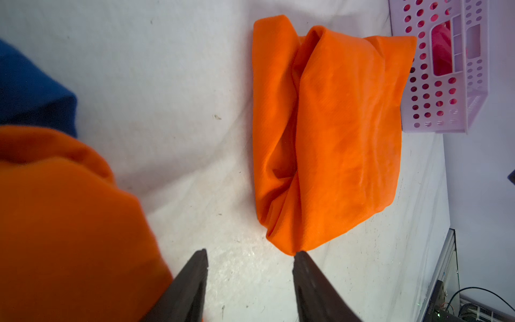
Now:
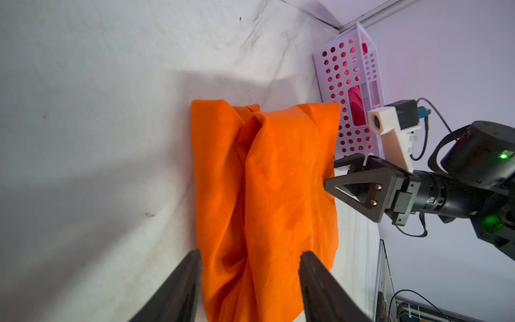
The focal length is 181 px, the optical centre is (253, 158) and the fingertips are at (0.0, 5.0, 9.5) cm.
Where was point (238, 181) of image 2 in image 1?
[292, 103]
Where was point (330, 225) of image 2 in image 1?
[386, 173]
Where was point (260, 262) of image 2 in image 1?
[307, 171]
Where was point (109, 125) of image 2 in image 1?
[191, 36]
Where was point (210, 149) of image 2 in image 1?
[269, 63]
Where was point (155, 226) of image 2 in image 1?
[221, 127]
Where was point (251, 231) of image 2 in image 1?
[300, 144]
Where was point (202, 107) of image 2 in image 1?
[263, 25]
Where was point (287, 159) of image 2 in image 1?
[343, 78]
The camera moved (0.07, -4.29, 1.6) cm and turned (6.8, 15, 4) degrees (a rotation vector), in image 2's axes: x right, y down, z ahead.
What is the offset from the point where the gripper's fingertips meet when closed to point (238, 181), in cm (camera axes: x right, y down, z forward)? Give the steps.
Match in image 1: (292, 103)
Lens distortion: small, but non-square pixels can throw off triangulation
Depth by eye ≈ 14.2 cm
Right of the camera = (x - centre x) * depth / focal length = (238 - 253) * 14.2 / 181 = -1.2 cm
Down from the camera = (y - centre y) * depth / focal length = (181 - 158) * 14.2 / 181 = 1.8 cm
Offset = (right, down, depth) - fingertips = (-1.2, 1.8, 14.2) - (0.0, 5.0, 9.5) = (-1.2, -3.2, 4.7) cm
Would closing now pinch that exact spot? no
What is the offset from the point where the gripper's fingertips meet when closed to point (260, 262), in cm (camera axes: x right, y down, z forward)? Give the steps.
Match in image 1: (307, 171)
Lens distortion: small, but non-square pixels can throw off triangulation
Depth by eye ≈ 12.7 cm
Right of the camera ≈ 0.5 cm
Down from the camera ≈ 6.8 cm
Offset = (right, down, depth) - fingertips = (0.5, 6.8, 12.7) - (0.0, 5.0, 9.5) = (0.5, 1.8, 3.2) cm
Would closing now pinch that exact spot? no
